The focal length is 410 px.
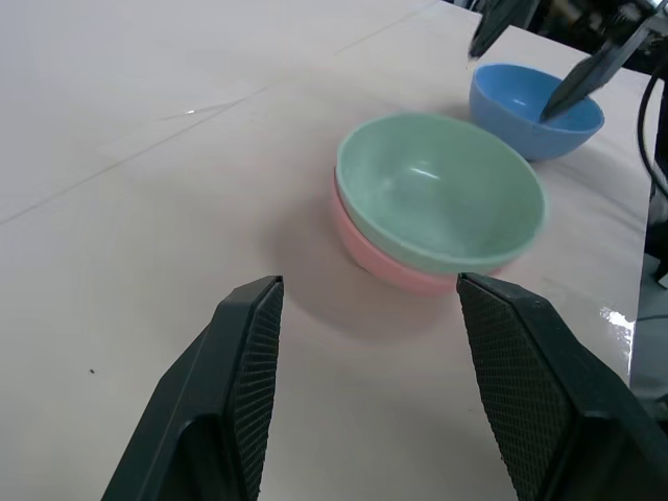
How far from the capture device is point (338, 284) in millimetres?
273

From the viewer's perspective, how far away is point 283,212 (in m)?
0.310

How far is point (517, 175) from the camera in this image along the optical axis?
11.55 inches

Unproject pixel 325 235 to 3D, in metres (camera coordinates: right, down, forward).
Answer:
(-0.006, -0.012, 0.301)

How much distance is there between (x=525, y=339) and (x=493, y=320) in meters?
0.013

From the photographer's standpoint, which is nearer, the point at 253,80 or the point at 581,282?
the point at 581,282

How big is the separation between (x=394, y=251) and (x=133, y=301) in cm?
15.4

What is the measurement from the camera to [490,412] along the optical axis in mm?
84

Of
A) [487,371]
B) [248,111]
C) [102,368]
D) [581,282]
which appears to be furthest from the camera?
[248,111]

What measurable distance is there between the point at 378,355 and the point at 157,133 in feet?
0.870

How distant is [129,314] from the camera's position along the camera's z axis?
0.234 m

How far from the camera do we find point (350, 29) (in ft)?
1.869

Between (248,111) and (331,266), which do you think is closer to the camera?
(331,266)

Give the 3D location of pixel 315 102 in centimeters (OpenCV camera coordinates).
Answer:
(-1.9, -15.5, 42.5)

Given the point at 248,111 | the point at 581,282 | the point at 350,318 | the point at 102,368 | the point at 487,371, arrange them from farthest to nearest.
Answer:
the point at 248,111 > the point at 581,282 > the point at 350,318 > the point at 102,368 > the point at 487,371

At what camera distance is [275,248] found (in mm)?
285

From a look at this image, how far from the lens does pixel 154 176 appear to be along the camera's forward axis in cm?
31.6

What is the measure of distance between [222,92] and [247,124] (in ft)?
0.200

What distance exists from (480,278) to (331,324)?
165mm

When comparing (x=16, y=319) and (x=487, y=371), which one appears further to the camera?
(x=16, y=319)

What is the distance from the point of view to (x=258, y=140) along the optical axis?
0.367 meters

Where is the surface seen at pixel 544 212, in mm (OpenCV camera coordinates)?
(132, -25, 256)
